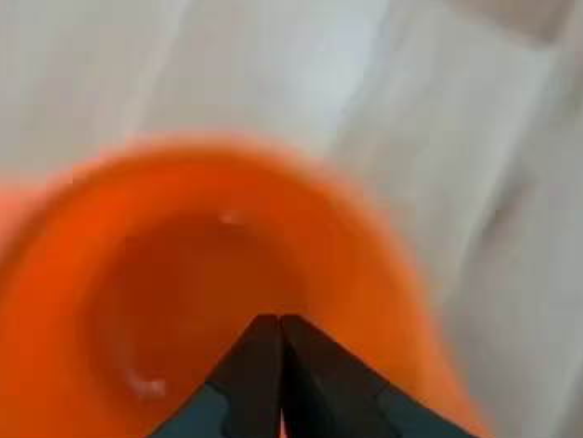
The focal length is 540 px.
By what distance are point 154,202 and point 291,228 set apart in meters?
0.034

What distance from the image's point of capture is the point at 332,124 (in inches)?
5.39

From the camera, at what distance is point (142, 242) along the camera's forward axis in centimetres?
12.8

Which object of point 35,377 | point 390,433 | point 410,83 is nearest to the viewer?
point 390,433

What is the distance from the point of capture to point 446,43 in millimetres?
142

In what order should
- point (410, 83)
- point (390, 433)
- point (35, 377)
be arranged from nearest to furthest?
point (390, 433)
point (35, 377)
point (410, 83)

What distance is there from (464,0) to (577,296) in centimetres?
8.3

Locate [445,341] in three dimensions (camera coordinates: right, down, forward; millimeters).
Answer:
(40, 32, 144)

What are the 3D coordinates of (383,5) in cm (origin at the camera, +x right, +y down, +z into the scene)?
(2.2, -5.3, 13.8)

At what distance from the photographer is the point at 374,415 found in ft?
0.215

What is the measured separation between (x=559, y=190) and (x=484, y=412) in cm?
6.2

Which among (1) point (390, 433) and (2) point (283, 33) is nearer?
(1) point (390, 433)

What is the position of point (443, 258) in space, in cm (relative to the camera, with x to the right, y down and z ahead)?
(3.9, 1.0, 14.3)

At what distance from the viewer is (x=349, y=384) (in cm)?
7.4

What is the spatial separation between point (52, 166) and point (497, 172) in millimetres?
113

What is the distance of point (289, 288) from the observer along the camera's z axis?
0.444 feet

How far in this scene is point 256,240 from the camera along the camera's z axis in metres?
0.133

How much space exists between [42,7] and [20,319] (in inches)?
2.92

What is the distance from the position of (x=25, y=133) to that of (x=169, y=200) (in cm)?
3.8

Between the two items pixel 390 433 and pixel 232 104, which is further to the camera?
pixel 232 104

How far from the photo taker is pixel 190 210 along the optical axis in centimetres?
13.0

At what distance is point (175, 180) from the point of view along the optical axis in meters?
0.127

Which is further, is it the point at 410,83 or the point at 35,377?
the point at 410,83
